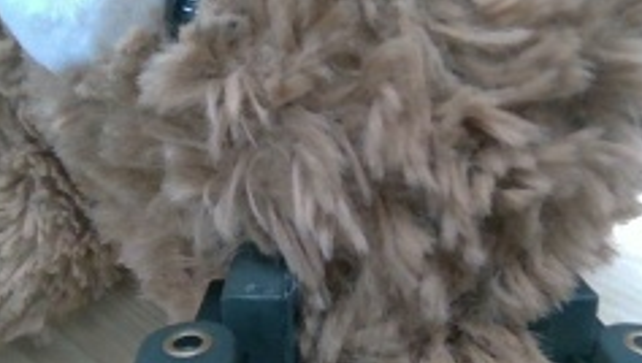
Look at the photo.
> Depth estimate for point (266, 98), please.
Point (266, 98) sits about 2.8 inches away.
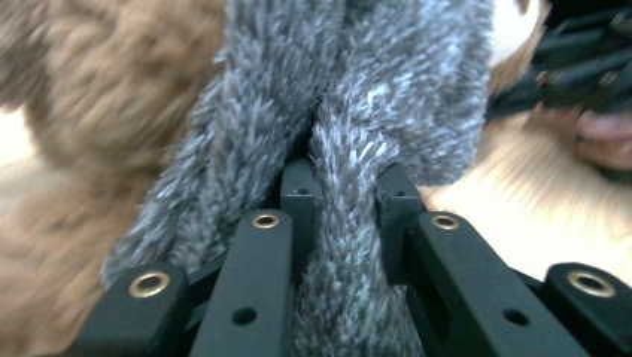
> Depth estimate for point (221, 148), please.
Point (221, 148) sits about 3.3 inches away.
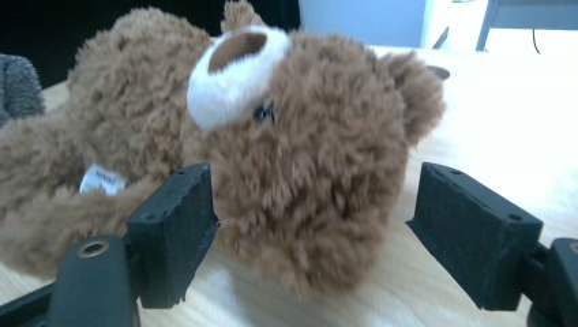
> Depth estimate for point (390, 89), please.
Point (390, 89) sits about 5.4 inches away.
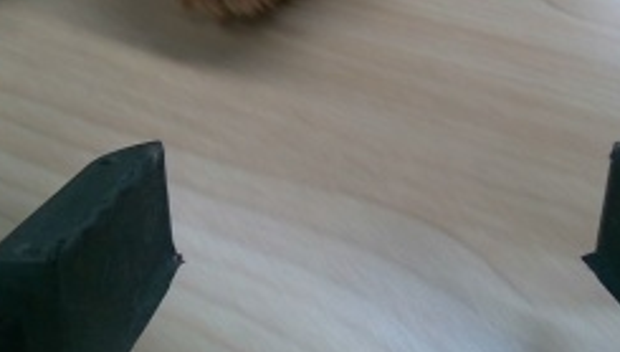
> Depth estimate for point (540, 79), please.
Point (540, 79) sits about 6.5 inches away.
